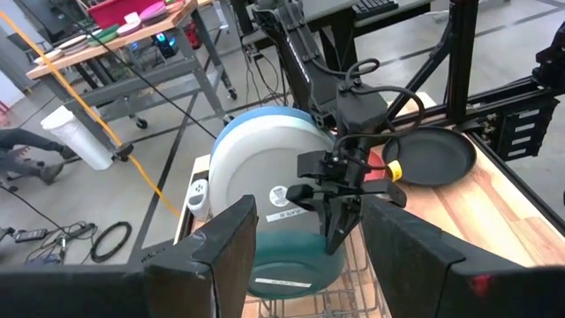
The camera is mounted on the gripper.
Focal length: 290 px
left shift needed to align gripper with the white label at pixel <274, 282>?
yes
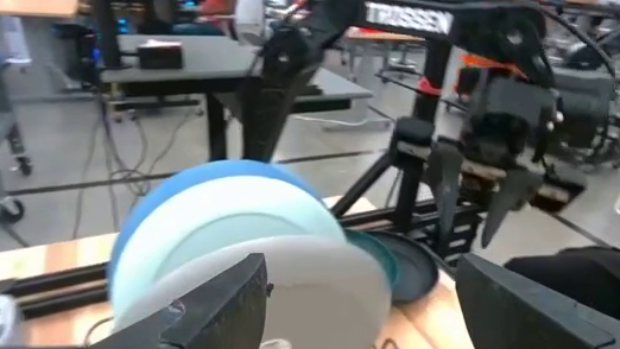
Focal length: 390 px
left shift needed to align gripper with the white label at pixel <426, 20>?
no
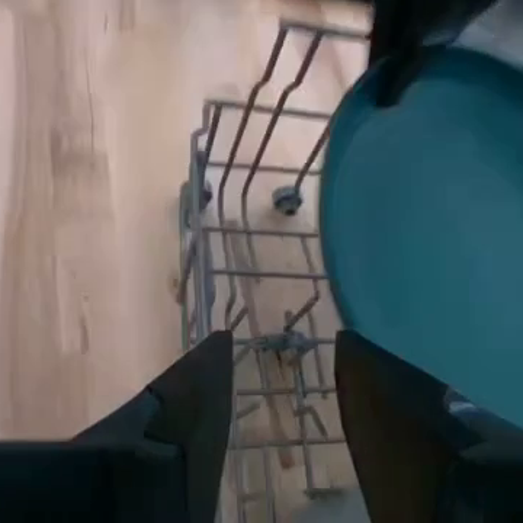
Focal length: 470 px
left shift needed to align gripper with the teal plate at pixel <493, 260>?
no
